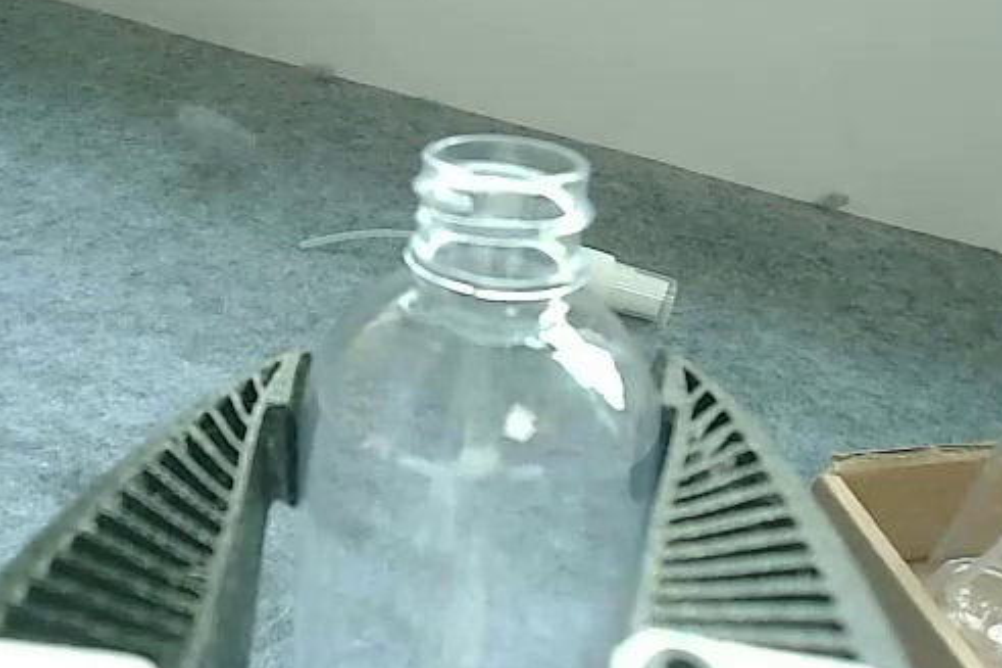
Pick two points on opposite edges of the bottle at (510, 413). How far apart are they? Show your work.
Real span ≈ 4.5 cm
Edges: (303, 409), (660, 417)
Apparent span = √((660 - 303)² + (417 - 409)²) = 357 px
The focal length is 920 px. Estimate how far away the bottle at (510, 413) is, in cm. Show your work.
Distance = focal length × real span / apparent span = 920 × 4.5 / 357 = 11.6 cm
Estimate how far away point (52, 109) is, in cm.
45.3
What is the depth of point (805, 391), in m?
0.324
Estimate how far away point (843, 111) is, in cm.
41.9
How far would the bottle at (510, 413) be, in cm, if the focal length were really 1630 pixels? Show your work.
Distance = focal length × real span / apparent span = 1630 × 4.5 / 357 = 20.5 cm
